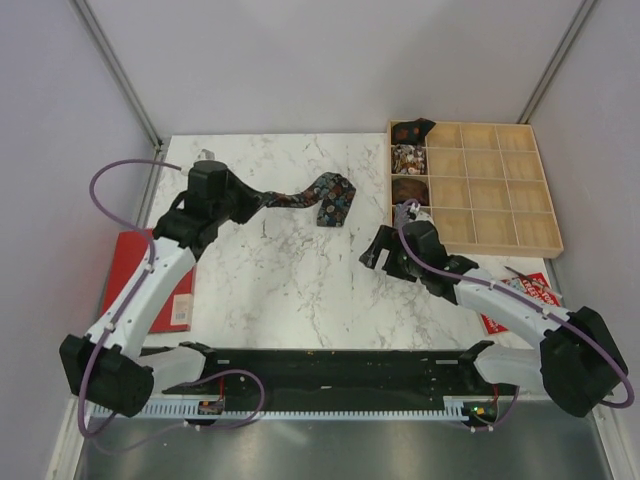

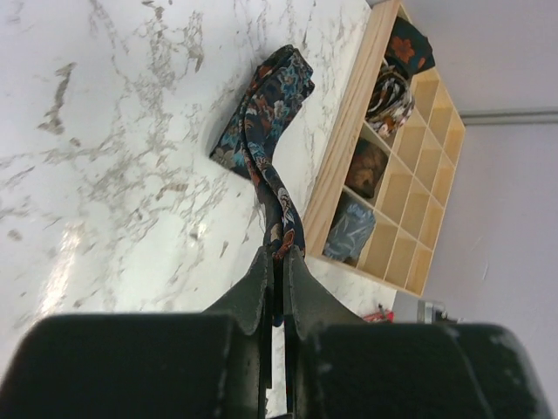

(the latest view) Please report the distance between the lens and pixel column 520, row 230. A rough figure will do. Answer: It's roughly 73 centimeters from the lens.
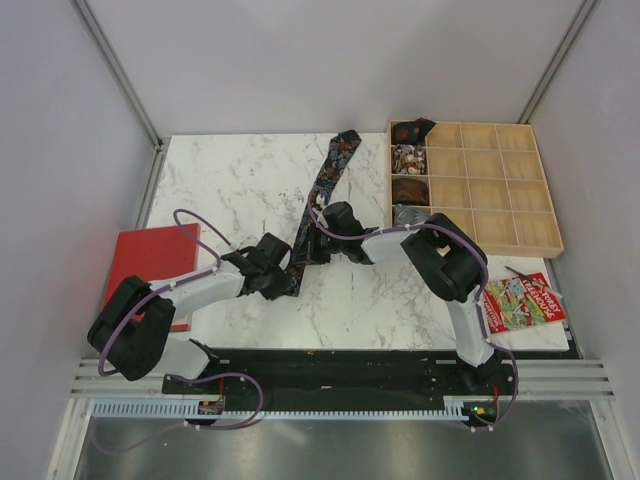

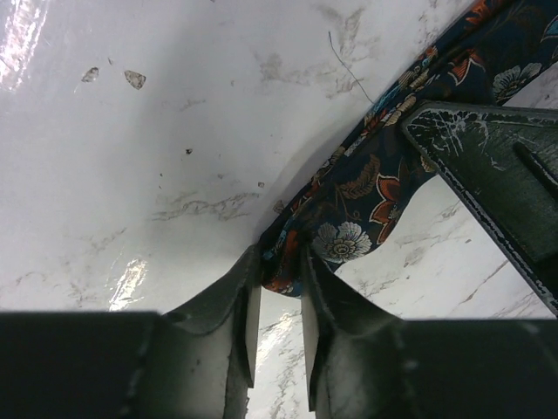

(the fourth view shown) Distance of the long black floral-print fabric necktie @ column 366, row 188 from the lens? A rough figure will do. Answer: Close to 14 centimeters.
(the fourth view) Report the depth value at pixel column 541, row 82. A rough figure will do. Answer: Somewhere near 15 centimeters.
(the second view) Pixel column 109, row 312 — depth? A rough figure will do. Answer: I'd say 34 centimeters.
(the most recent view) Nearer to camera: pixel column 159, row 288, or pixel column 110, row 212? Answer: Pixel column 110, row 212 sits closer.
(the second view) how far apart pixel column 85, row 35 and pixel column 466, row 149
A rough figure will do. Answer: 85 centimeters or so.
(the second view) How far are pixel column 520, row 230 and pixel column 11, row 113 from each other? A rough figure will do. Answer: roughly 87 centimeters
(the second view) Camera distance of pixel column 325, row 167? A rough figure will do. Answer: Roughly 53 centimeters.
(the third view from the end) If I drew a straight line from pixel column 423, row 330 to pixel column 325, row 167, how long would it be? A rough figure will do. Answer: ~51 centimeters
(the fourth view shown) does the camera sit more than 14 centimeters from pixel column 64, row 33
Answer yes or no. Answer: no
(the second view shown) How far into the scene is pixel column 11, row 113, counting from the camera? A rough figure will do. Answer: It's roughly 26 centimeters from the lens.
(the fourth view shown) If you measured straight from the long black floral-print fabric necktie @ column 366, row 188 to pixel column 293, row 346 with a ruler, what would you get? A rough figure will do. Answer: 12 centimeters
